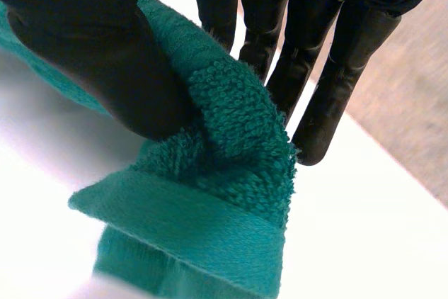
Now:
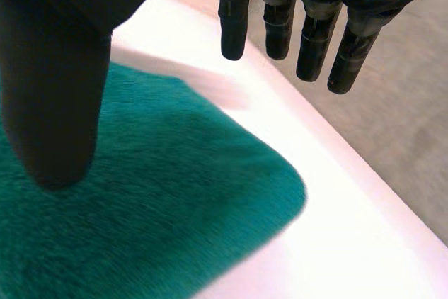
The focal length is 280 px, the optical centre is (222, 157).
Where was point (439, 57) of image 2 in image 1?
out of view
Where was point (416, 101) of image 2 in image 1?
out of view
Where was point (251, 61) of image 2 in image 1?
out of view
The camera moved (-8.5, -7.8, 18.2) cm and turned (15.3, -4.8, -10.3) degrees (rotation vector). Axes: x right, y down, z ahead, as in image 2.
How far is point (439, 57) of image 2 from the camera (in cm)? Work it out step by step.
In image 1: out of view, so can't triangulate
Estimated depth: about 51.9 cm
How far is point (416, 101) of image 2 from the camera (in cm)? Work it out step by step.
In image 1: out of view, so can't triangulate
Estimated depth: about 54.5 cm
